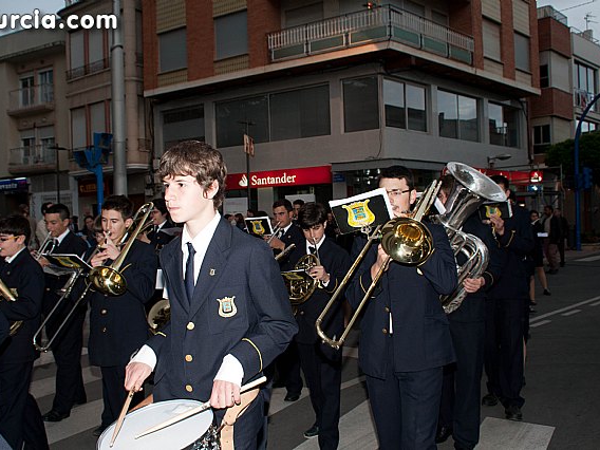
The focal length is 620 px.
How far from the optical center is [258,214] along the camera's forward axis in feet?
35.4

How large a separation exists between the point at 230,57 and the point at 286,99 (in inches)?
108

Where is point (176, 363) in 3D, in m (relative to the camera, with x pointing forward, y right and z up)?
(2.85, -0.57, -0.64)

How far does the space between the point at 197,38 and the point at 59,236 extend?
18741 mm

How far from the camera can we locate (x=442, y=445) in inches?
205

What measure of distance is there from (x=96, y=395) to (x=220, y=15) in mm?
19327

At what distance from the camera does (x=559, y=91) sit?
31280 millimetres

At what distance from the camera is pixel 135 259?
480cm

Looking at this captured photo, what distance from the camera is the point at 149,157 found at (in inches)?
1031

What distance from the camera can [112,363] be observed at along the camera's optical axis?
4.76 m

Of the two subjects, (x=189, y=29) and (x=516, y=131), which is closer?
(x=189, y=29)

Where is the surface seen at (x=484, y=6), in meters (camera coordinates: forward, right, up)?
(25.48, 7.58, 8.97)

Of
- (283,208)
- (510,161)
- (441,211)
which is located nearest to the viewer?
(441,211)

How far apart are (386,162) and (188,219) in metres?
17.9

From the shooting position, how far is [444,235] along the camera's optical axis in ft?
12.9

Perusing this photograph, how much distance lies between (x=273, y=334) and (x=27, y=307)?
2.48m

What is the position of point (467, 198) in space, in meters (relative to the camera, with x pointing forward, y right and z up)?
(4.63, 1.25, 0.20)

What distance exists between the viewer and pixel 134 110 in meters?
25.7

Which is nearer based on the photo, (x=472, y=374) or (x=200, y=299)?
(x=200, y=299)

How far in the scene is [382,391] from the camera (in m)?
3.82

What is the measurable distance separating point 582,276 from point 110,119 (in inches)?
759

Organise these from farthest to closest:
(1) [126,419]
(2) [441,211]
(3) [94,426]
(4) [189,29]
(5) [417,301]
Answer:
(4) [189,29] → (3) [94,426] → (2) [441,211] → (5) [417,301] → (1) [126,419]

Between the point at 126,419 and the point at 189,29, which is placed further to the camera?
the point at 189,29
